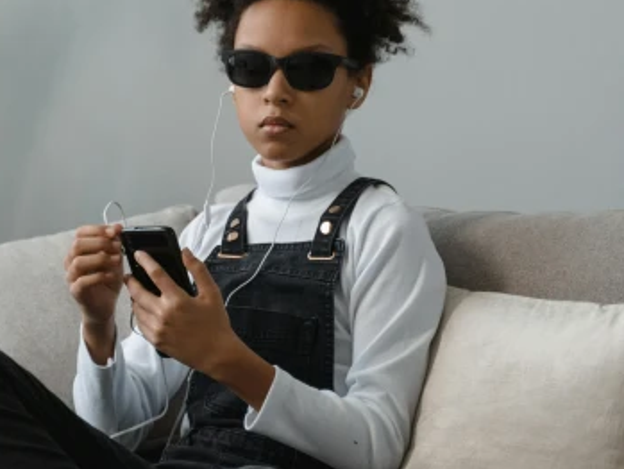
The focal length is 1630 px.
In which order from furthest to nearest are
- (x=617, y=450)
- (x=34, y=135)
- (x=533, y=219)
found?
1. (x=34, y=135)
2. (x=533, y=219)
3. (x=617, y=450)

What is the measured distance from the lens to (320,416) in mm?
2058

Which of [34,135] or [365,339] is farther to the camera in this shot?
[34,135]

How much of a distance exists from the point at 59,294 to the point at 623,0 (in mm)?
1021

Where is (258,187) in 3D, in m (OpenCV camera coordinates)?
(-0.08, -0.07, 2.44)

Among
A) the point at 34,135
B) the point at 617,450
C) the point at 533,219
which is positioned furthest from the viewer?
the point at 34,135

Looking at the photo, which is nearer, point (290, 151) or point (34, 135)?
point (290, 151)

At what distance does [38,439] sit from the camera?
204cm

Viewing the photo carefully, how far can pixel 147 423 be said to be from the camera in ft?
7.81

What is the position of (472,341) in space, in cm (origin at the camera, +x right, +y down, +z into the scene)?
(21, 14, 212)

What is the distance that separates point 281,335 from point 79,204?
127 cm

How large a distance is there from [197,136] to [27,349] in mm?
804

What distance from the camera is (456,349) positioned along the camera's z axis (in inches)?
84.0

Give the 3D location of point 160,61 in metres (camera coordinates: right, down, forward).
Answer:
(-0.30, -0.34, 3.23)

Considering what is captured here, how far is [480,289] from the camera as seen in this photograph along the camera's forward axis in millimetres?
2308

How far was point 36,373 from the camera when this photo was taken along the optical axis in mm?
2488

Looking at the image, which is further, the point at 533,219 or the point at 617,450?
the point at 533,219

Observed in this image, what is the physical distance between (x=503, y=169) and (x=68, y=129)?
3.38 feet

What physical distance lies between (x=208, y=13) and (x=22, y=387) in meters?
0.68

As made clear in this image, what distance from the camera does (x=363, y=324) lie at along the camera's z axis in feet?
7.18

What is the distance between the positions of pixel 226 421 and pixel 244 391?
0.17m

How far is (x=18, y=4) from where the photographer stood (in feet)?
11.4

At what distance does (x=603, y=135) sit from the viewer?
2695mm
